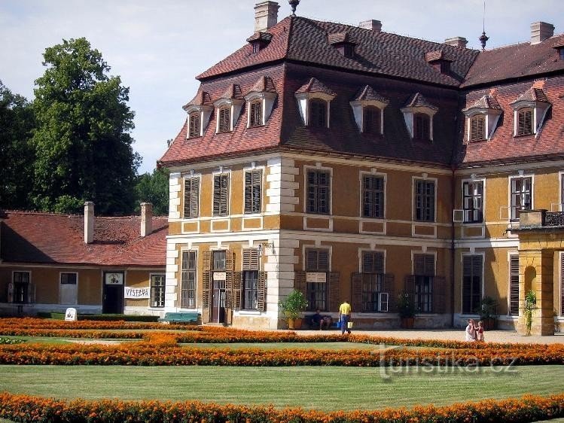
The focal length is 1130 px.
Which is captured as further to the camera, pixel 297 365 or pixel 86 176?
pixel 86 176

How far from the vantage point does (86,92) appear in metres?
74.1

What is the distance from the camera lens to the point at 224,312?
5144 centimetres

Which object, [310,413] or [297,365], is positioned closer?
[310,413]

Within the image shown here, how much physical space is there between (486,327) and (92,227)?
84.5 feet

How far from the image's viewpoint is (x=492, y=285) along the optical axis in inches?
2004

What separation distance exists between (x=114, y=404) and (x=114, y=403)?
0.46ft

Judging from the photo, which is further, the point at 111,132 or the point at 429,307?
the point at 111,132

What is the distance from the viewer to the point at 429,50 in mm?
56841

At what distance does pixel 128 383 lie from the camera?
886 inches

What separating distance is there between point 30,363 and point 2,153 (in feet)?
129

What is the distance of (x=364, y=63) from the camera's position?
170ft

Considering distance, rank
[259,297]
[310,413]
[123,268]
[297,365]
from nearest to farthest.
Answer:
[310,413]
[297,365]
[259,297]
[123,268]

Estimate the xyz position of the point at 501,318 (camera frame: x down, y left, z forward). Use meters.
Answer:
(4.74, -9.76, 50.12)

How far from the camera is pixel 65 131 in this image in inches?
2879

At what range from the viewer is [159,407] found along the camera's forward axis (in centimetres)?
1803

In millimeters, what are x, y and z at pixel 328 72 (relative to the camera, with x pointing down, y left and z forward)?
(-6213, -2088, 50343)

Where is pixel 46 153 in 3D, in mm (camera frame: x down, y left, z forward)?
(-3807, 15375, 73443)

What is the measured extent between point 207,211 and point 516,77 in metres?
15.5

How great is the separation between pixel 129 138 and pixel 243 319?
29.6m

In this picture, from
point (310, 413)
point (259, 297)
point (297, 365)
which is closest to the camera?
point (310, 413)

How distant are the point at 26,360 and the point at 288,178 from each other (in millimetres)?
22910

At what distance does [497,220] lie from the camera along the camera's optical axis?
5097 centimetres
